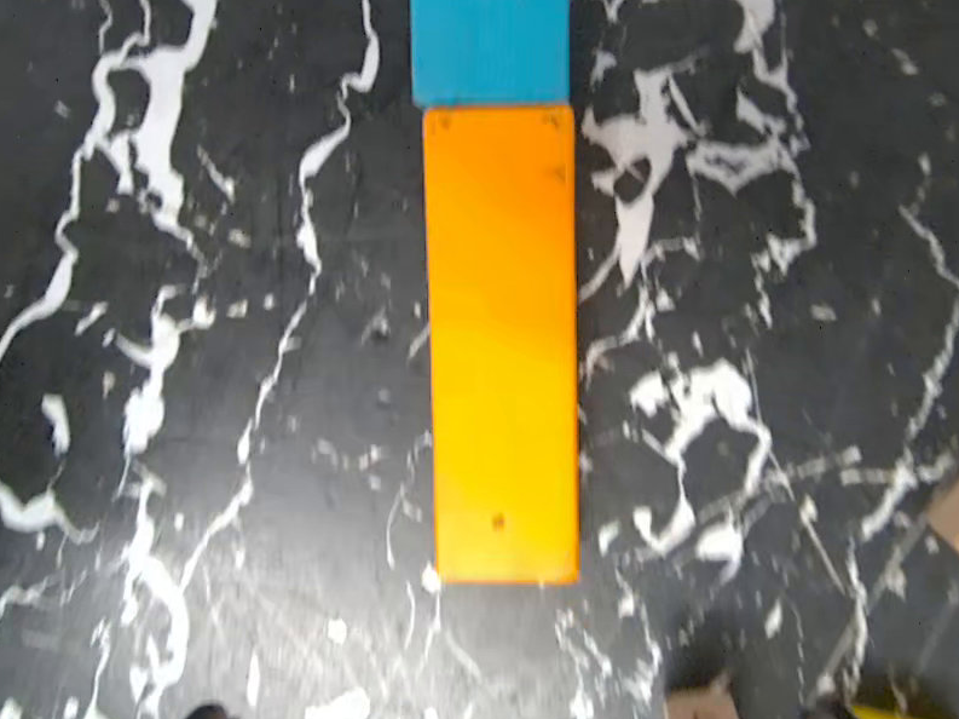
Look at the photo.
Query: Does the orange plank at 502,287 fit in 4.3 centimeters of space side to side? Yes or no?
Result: yes
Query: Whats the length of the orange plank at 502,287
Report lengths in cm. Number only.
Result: 8.6
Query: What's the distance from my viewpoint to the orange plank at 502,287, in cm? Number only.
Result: 15.4
